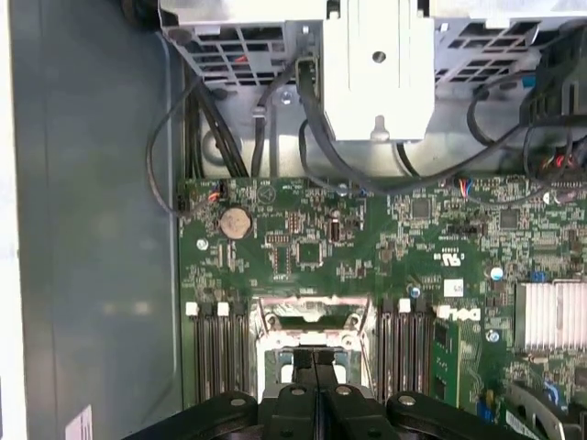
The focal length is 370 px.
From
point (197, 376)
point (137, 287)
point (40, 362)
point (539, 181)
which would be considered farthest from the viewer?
point (197, 376)

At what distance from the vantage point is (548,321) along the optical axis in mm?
232

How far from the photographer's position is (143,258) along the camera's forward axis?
0.200 m

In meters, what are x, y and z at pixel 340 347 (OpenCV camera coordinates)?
(0.032, 0.080, 0.234)

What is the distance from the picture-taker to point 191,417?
9.7cm

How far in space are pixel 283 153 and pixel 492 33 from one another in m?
0.138

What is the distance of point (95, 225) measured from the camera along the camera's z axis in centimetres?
15.3

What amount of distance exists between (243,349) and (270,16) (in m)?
0.199

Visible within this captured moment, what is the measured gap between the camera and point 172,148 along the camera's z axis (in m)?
0.242

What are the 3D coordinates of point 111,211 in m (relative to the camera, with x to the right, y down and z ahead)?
(-0.083, -0.006, 0.166)

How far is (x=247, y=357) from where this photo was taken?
0.247 m

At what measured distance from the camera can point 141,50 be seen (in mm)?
198

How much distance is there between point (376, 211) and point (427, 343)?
0.307 ft

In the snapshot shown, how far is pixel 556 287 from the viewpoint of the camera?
0.764ft

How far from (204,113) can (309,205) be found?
3.79 inches

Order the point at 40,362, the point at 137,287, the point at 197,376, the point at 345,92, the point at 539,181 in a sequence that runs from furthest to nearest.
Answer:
the point at 197,376, the point at 539,181, the point at 137,287, the point at 345,92, the point at 40,362

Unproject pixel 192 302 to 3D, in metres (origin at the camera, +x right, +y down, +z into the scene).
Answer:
(-0.063, 0.050, 0.232)

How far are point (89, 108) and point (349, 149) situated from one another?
0.163 metres

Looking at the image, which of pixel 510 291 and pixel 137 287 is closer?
pixel 137 287

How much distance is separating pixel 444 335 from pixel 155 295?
177mm

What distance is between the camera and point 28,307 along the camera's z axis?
0.111 m

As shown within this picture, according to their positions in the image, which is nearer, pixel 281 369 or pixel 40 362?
pixel 40 362
